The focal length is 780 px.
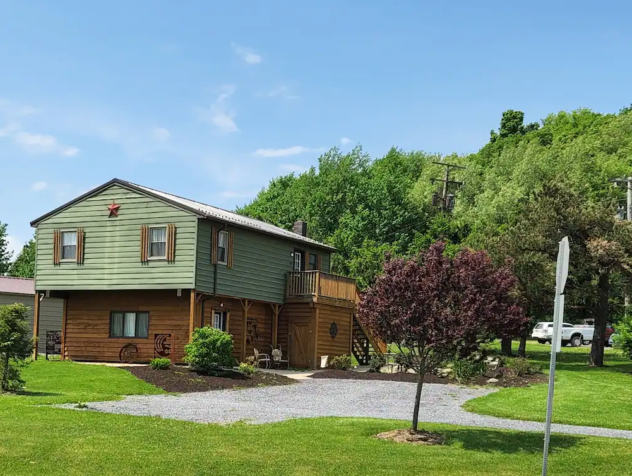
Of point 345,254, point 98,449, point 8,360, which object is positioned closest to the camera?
point 98,449

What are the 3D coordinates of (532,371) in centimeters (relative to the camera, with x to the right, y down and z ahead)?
(843, 520, 3041)

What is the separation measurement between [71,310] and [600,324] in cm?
2275

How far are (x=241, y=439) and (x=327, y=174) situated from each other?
55287 millimetres

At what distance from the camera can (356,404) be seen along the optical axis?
67.6ft

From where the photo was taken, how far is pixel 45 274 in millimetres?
31755

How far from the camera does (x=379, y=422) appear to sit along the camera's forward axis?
16.5 meters

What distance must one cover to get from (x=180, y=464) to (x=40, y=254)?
2241 centimetres

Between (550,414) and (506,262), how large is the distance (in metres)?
22.7

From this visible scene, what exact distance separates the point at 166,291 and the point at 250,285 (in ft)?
11.3

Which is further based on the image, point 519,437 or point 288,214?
point 288,214

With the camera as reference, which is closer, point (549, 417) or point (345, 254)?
point (549, 417)

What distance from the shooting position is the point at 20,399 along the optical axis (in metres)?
17.7

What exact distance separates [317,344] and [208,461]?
65.6ft

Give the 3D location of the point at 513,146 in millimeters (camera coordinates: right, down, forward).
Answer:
(18213, -8466, 72099)

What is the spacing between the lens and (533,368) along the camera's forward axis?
101 ft

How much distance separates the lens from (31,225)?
32.1 m

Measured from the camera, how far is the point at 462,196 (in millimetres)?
66877

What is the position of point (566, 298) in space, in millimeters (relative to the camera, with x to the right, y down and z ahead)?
(10720, 2587, 33543)

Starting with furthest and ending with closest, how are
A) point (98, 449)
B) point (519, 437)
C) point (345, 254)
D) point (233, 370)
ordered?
point (345, 254) > point (233, 370) > point (519, 437) > point (98, 449)

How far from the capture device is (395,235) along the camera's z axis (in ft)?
205

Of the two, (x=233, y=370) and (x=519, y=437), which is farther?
(x=233, y=370)

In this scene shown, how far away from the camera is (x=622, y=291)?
119ft
